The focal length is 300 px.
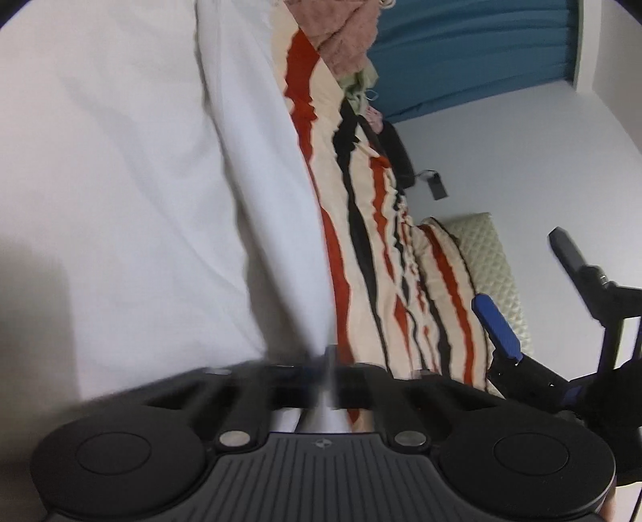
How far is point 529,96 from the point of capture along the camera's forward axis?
5.208 feet

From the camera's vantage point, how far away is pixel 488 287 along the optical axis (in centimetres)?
137.9

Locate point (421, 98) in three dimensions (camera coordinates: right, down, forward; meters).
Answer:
(0.708, -1.331, 1.817)

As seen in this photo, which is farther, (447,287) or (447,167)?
(447,167)

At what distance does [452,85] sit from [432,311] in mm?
1714

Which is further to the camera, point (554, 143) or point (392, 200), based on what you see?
point (554, 143)

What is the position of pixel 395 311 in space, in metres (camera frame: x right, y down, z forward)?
(0.137, 0.059, 0.567)

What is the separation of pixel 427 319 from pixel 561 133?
1.797 meters

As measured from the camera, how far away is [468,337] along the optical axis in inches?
46.88

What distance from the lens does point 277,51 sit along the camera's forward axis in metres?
0.328

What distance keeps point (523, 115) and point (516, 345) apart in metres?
2.285

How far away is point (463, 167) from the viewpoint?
1728 millimetres

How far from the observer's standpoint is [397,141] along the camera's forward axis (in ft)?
5.996

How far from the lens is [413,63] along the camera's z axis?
59.82 inches

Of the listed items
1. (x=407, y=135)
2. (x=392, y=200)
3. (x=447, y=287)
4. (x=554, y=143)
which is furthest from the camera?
(x=407, y=135)

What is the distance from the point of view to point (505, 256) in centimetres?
141.8

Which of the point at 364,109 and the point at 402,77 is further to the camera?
the point at 402,77

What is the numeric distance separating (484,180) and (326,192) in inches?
66.76

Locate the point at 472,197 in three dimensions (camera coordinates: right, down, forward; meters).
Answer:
(0.918, -0.517, 1.654)

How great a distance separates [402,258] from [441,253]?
0.585 m

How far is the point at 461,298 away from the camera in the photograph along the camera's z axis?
1.260 meters

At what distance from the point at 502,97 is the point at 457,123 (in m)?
0.507

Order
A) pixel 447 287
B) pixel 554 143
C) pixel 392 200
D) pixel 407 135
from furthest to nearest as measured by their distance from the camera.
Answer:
pixel 407 135 > pixel 554 143 > pixel 447 287 > pixel 392 200
